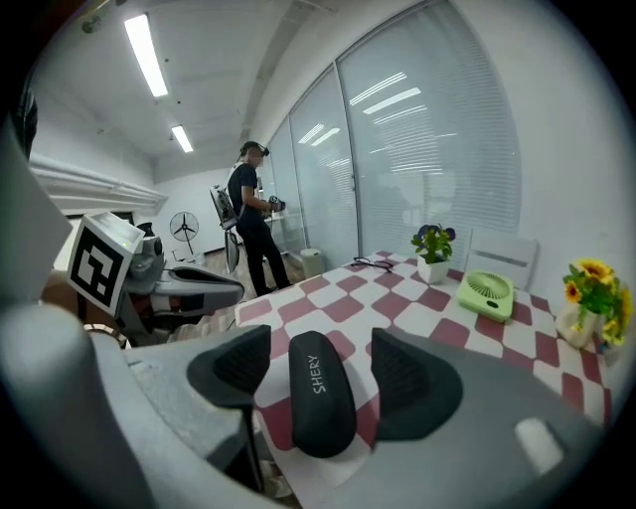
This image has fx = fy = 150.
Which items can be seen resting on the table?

The table holds a black case, a pair of glasses, a potted plant with purple flowers, a green fan and a vase of sunflowers.

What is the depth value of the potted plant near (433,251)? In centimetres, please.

31

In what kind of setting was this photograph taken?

It was taken indoors, in a white-walled room with ceiling lights and large glass panels.

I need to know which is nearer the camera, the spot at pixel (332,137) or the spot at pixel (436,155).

spot at pixel (436,155)

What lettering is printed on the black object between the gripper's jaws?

The word "SHERY" is printed on it in light-coloured letters.

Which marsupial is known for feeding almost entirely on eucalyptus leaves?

The koala.

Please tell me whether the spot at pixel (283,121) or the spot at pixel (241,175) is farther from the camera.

spot at pixel (283,121)

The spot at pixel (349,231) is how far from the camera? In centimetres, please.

140

